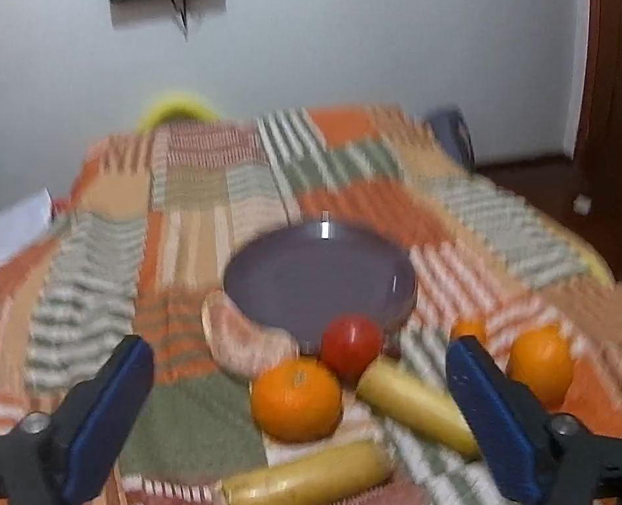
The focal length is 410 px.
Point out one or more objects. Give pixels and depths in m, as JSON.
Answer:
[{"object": "peeled pale-orange citrus segment", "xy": [244, 342], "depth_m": 0.330}, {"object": "red round tomato-like fruit", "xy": [351, 347], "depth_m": 0.294}]

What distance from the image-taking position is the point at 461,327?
343mm

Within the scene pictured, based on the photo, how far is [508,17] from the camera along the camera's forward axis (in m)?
1.509

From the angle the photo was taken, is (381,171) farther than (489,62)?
No

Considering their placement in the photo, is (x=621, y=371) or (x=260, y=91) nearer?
(x=621, y=371)

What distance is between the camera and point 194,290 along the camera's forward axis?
16.17 inches

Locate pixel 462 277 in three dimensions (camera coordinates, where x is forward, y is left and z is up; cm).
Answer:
(42.9, -16.9, -2.9)

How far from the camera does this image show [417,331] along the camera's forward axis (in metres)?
0.366

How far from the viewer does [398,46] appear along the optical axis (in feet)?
4.849

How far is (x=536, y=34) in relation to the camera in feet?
5.224

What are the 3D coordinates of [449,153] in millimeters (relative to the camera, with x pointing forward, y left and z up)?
(1528, -559, 393)

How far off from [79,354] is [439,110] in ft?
5.722

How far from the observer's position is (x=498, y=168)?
196.3 centimetres

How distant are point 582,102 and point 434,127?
108.8 centimetres

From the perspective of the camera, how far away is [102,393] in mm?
77

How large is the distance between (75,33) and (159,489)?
4.852 feet

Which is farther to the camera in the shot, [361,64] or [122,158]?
[361,64]

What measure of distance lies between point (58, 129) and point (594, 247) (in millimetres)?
2215
